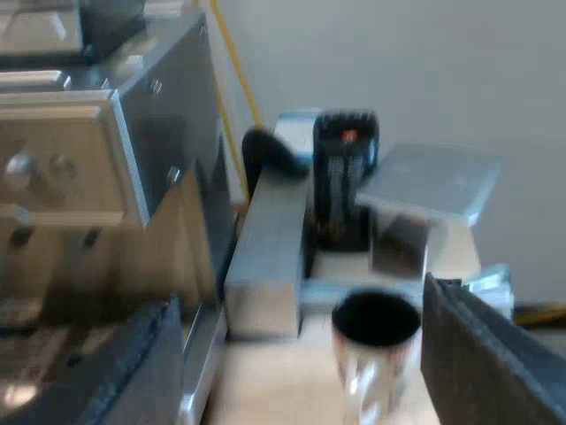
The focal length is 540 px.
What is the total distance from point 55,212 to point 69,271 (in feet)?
0.67

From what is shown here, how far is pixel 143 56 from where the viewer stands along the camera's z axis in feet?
1.38

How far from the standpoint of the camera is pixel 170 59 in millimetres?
450

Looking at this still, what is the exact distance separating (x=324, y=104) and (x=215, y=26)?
0.29 meters

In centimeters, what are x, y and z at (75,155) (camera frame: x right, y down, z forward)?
(-14.7, -4.5, 37.1)

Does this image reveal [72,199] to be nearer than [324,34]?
Yes

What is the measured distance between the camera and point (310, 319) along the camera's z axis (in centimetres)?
64.1

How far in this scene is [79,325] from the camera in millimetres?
576

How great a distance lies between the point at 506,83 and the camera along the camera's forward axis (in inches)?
45.70

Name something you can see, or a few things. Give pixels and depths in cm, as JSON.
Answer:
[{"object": "plain pale wall", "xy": [398, 62], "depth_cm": 115.9}, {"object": "shiny mug", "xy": [376, 354], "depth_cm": 45.5}]

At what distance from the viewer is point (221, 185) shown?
0.61 metres

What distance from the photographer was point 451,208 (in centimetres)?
58.2

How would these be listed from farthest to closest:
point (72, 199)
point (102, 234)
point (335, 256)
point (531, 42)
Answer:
point (531, 42) > point (335, 256) > point (102, 234) > point (72, 199)

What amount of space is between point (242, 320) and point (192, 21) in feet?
1.03

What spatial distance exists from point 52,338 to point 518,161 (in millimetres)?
1070

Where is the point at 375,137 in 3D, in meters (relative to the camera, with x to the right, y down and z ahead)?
(0.105, -0.105, 0.672)

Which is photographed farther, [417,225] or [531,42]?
[531,42]

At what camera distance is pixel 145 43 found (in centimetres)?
45.1
